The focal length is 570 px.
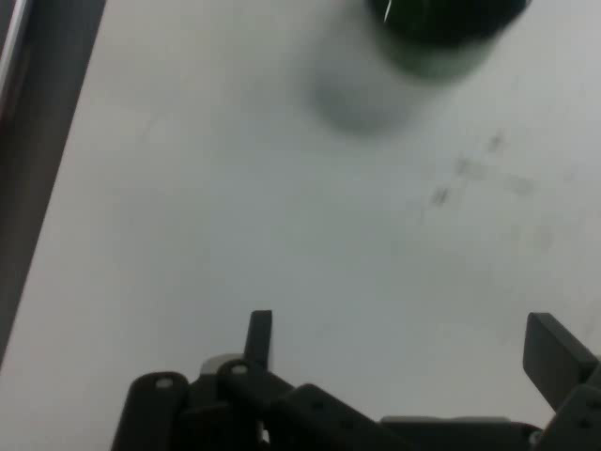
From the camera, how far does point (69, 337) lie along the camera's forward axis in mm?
407

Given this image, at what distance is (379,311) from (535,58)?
0.619 feet

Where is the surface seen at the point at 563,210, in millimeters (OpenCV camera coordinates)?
(163, -9, 356)

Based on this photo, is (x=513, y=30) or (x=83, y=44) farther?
(x=83, y=44)

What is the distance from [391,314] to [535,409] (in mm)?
104

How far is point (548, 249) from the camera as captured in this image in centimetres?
35.6

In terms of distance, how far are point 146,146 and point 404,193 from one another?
0.182m

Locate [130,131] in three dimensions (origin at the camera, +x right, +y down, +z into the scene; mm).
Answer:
(-121, -67, 405)

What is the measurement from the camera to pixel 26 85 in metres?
0.423

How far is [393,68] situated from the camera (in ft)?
1.234

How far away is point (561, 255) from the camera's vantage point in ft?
1.165

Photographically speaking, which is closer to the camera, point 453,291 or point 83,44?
point 453,291

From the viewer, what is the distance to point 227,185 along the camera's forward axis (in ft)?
1.292

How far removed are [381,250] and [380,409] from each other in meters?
0.103

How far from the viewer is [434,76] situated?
1.221 feet

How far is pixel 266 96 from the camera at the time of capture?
391 millimetres

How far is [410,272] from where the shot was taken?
0.369 m

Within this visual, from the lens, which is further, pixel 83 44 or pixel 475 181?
pixel 83 44

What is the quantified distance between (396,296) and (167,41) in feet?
0.779

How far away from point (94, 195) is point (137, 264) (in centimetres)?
5.9

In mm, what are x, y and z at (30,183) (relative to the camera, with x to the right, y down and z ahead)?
(-199, -30, 421)
